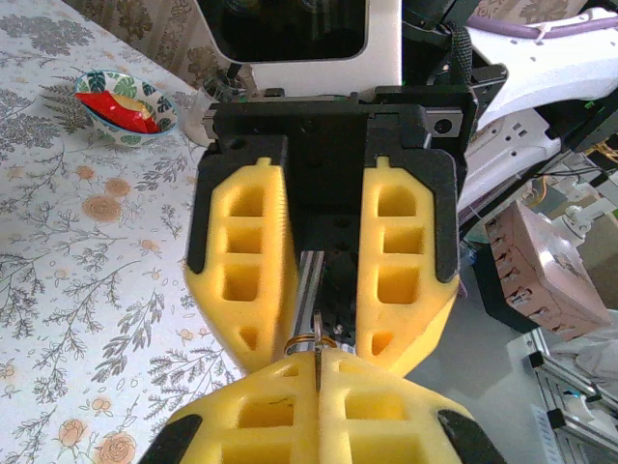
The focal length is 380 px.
Input: Is the point at <584, 40> nearer the camera than the point at <520, 302> is?
Output: yes
Input: What's the range from the camera to the point at <325, 163>?
Output: 13.7 cm, roughly.
Input: depth of the point at <404, 43>
Output: It's roughly 17.9 cm from the lens.
Input: Is the point at <475, 272> at a shallower depth than the point at <144, 171>?
Output: no
